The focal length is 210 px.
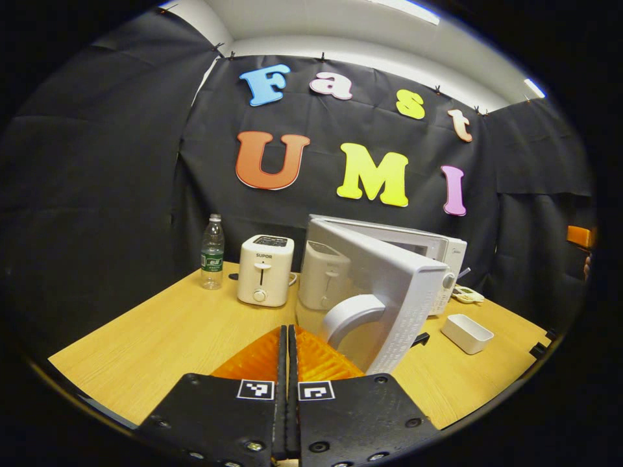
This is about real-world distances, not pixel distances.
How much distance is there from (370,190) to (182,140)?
889mm

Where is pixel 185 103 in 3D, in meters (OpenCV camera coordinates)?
(-0.550, -0.679, 0.627)

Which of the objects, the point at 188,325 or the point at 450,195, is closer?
the point at 188,325

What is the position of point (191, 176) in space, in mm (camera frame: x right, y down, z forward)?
(-498, -279, 738)

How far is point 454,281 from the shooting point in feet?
1.470

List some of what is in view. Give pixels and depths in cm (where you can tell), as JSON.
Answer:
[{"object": "microwave door", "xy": [380, 285]}, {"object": "wooden table", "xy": [166, 331], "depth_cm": 26.1}]

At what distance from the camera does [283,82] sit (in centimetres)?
81.5

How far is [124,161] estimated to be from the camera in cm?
46.3

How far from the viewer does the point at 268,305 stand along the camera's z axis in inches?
18.08

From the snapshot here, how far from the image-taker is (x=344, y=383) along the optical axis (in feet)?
0.210

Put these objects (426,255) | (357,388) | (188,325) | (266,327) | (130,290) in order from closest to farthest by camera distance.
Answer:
1. (357,388)
2. (188,325)
3. (266,327)
4. (426,255)
5. (130,290)

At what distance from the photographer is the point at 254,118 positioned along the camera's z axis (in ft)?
2.669

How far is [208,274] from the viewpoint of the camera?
480 millimetres

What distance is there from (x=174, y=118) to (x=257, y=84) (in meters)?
0.484

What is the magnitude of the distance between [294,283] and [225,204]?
0.468 meters

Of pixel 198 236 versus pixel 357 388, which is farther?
pixel 198 236

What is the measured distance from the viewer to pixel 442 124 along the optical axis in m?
0.908

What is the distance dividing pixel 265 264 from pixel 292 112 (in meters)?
0.845
